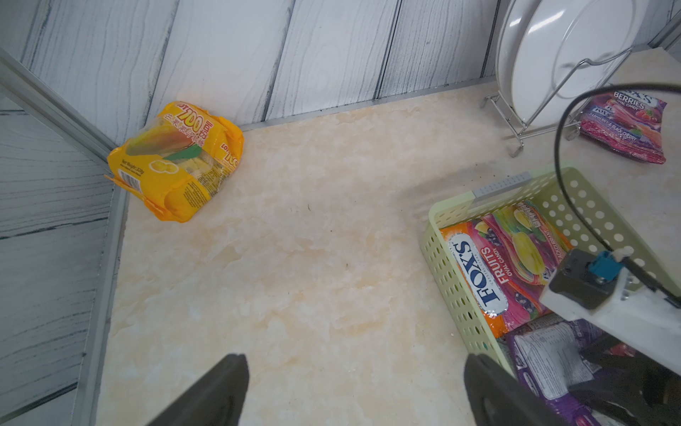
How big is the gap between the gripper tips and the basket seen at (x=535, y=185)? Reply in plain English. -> Around 34 centimeters, I'd say.
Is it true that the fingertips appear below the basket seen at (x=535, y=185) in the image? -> Yes.
